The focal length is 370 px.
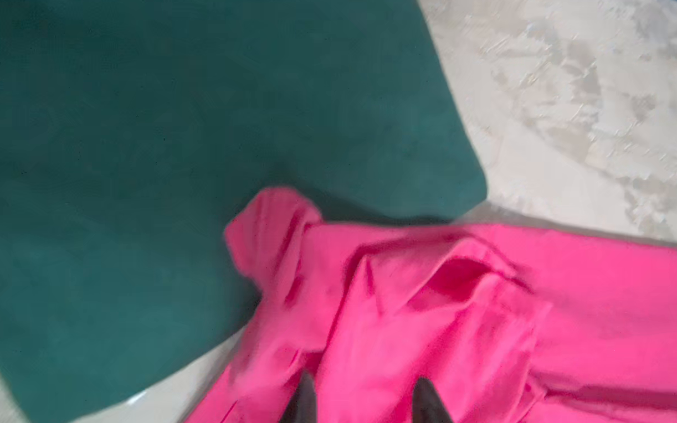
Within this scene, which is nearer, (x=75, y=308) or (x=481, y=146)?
(x=75, y=308)

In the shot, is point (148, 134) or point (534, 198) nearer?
point (148, 134)

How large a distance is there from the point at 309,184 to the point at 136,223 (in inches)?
3.12

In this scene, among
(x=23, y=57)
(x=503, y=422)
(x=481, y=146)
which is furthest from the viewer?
(x=481, y=146)

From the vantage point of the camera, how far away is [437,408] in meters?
0.081

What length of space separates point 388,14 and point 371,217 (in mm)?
107

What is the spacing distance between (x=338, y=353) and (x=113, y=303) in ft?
0.333

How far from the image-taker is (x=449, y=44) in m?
0.277

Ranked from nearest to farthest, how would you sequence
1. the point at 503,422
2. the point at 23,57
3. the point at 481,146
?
the point at 23,57
the point at 503,422
the point at 481,146

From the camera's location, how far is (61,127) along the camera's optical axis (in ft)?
0.558

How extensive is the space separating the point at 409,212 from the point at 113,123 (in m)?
0.150

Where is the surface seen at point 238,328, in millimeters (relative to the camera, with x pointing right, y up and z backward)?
(-48, -53, -190)

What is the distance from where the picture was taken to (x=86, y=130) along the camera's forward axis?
6.80 inches

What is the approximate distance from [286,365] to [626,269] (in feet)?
0.872

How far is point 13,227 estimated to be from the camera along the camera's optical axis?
164 millimetres

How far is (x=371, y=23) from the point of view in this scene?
0.199 meters

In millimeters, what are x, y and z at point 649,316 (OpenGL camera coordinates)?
(240, -75, -274)

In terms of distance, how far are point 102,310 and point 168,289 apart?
1.07 inches

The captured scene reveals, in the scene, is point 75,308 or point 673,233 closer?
point 75,308

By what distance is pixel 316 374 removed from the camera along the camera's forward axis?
0.618 ft

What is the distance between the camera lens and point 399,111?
20.3cm

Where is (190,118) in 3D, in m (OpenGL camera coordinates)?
(-0.071, 0.043, -0.183)

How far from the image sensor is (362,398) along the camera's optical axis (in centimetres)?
21.9
